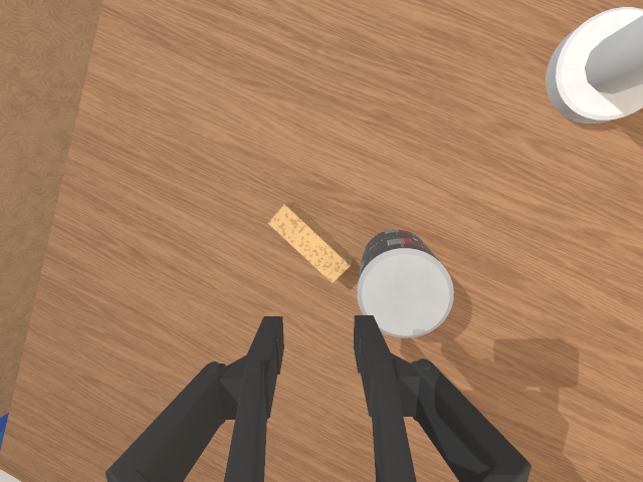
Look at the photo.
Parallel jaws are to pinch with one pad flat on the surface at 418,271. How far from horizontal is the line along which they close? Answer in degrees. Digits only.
90

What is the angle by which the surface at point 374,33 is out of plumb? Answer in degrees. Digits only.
90

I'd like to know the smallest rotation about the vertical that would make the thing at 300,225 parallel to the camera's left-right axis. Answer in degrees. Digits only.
42

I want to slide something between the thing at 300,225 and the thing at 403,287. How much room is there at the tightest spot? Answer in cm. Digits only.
1.0

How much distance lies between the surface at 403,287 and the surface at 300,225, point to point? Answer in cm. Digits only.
12.4

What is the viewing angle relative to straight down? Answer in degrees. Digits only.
14

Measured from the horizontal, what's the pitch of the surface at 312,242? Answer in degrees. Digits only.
0

